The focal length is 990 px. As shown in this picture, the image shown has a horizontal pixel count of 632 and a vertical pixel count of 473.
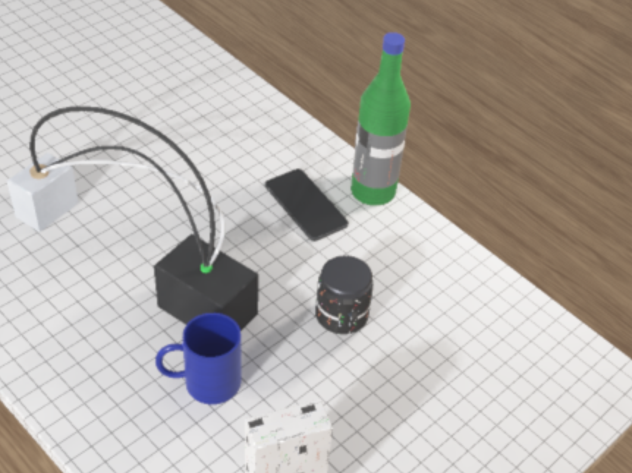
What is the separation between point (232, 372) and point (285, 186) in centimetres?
41.0

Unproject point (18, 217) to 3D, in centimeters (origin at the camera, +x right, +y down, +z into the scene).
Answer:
(-44.9, -2.9, 153.7)

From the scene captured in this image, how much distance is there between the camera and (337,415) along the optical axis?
1330 millimetres

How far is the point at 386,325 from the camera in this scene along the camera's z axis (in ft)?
4.719

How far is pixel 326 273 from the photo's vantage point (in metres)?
1.377

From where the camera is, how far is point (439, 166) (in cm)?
273.6

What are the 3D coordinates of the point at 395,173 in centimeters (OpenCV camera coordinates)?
(12.5, -10.0, 156.7)

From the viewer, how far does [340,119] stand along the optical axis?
284.6 cm

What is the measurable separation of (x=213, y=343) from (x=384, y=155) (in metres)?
0.403

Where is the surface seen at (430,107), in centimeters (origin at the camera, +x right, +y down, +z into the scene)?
(33.7, -38.0, 290.7)

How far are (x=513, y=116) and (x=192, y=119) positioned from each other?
143.2 centimetres

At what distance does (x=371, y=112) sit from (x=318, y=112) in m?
1.403

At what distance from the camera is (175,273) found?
1362mm

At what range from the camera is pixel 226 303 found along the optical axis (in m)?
1.333

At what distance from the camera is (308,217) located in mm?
1567

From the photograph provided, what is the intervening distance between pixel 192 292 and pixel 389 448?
336mm

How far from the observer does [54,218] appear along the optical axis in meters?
1.538

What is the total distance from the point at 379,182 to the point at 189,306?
378 mm
